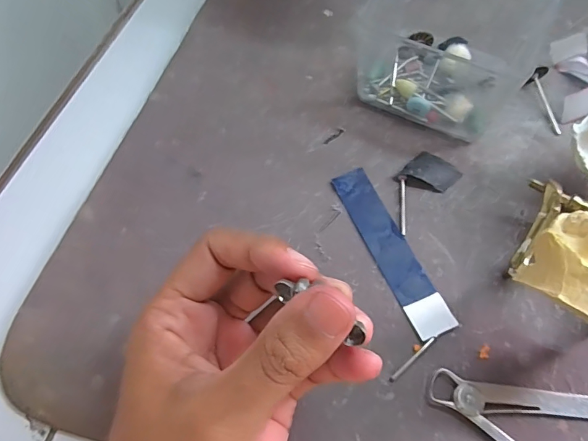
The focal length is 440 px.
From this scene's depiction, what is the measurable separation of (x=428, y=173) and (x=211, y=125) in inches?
5.51

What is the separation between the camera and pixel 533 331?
216mm

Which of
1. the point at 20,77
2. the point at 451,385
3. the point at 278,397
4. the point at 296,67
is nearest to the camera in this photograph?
the point at 278,397

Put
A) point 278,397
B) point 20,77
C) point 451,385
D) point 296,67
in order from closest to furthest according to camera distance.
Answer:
1. point 278,397
2. point 451,385
3. point 296,67
4. point 20,77

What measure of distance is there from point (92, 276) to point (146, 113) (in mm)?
112

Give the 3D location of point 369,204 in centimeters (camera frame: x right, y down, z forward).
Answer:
(4.3, -1.0, 25.1)

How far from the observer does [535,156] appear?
27.0cm

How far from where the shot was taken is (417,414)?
0.200 metres

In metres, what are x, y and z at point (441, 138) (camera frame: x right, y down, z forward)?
(0.094, -0.052, 0.277)

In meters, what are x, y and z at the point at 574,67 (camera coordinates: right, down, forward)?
(0.192, -0.104, 0.297)

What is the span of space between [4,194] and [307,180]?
0.182 metres

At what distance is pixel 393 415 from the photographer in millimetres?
200

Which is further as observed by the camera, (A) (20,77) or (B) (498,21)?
(A) (20,77)

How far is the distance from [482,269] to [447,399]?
0.236 feet

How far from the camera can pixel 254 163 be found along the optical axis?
0.267 meters

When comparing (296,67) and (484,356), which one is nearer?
(484,356)

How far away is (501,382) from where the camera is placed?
0.207 meters

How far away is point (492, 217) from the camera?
24.9 cm

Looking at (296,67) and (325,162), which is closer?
(325,162)

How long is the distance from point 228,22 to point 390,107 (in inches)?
5.55

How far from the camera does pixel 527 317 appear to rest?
22.1 centimetres

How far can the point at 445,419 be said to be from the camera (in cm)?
19.8

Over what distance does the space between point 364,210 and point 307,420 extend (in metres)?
0.114
